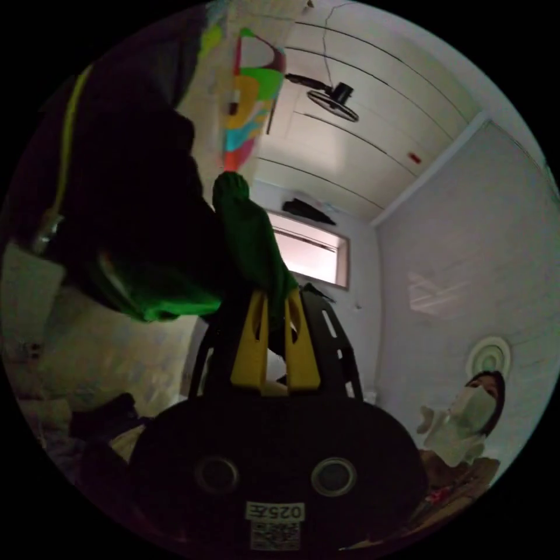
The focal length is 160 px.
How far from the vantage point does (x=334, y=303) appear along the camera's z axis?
91.25 inches

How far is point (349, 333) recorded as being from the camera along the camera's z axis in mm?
2236
